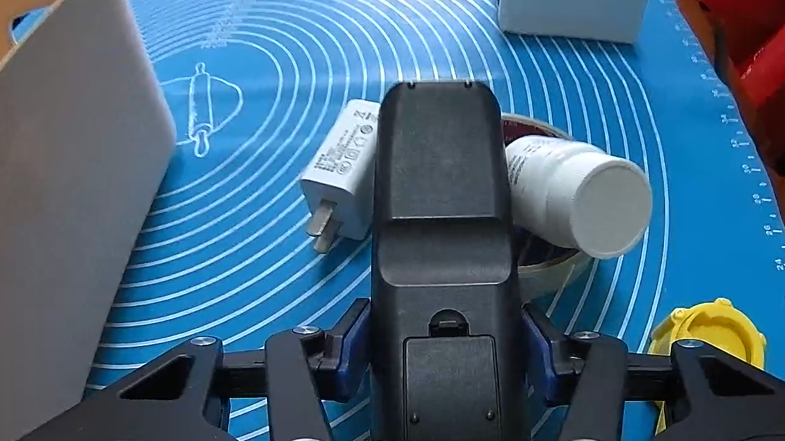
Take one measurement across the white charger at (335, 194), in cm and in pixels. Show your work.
Real span ~ 5.6 cm
Edge pixels: (332, 243), (342, 110)
Span in pixels = sqrt((342 - 332)**2 + (243 - 110)**2) = 133 px
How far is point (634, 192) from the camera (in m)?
0.127
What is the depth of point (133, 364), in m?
0.157
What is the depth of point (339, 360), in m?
0.095
